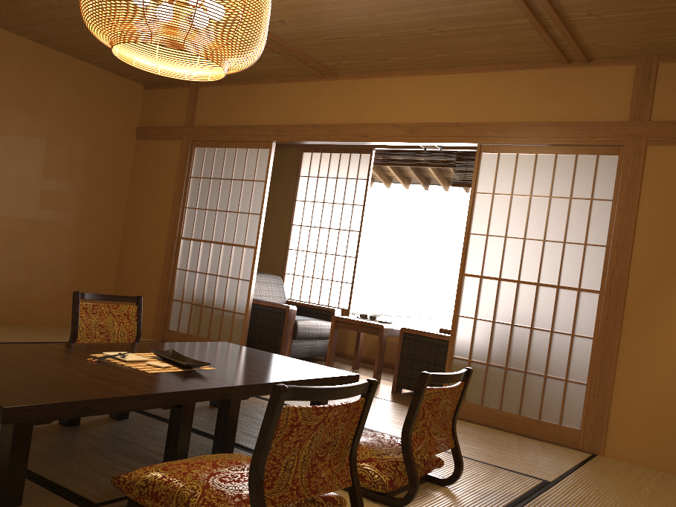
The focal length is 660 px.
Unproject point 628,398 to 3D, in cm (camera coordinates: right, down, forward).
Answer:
(177, 88, 400)

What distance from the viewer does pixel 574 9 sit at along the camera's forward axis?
3644 mm

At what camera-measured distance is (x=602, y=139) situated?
4.24 m

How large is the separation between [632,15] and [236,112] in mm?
3501

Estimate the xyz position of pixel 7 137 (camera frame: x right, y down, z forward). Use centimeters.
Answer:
(-283, -100, 565)

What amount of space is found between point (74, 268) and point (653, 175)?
198 inches

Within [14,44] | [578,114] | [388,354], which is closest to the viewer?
[578,114]

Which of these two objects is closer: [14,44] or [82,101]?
[14,44]

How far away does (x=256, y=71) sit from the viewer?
5.72 meters

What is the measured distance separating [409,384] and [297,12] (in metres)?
2.87

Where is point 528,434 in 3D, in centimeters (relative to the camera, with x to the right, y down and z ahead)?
(125, 119, 432)

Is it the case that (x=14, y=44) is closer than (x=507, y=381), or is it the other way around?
(x=14, y=44)

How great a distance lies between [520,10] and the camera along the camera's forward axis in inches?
148

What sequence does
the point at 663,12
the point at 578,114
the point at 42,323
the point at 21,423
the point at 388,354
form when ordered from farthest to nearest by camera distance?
the point at 388,354, the point at 42,323, the point at 578,114, the point at 663,12, the point at 21,423

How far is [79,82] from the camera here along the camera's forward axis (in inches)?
243

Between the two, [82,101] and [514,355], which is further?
[514,355]

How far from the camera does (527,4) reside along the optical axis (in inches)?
144

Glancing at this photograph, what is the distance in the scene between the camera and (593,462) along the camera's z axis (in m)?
3.83

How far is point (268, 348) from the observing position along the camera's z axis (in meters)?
5.99

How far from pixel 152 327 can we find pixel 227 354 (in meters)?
3.04

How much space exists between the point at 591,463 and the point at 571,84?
241 centimetres

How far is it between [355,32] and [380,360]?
2.67 meters

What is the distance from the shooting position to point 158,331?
6285 mm
